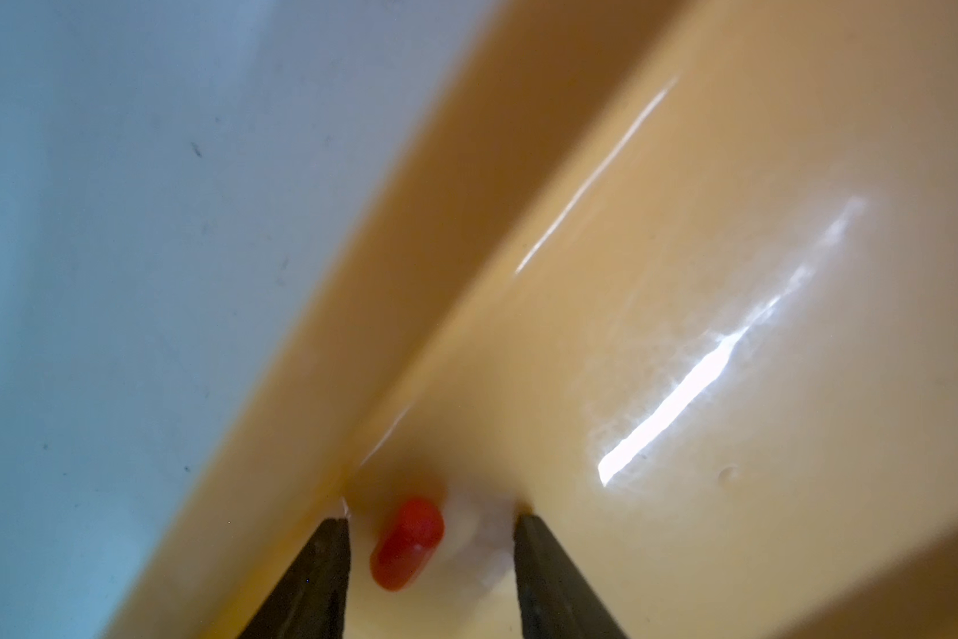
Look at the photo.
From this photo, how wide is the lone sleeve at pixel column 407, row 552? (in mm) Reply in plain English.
Edge to edge, the lone sleeve at pixel column 407, row 552 spans 13 millimetres.
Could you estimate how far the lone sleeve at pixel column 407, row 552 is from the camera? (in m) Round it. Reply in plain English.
From the lens, the lone sleeve at pixel column 407, row 552 is about 0.09 metres away.
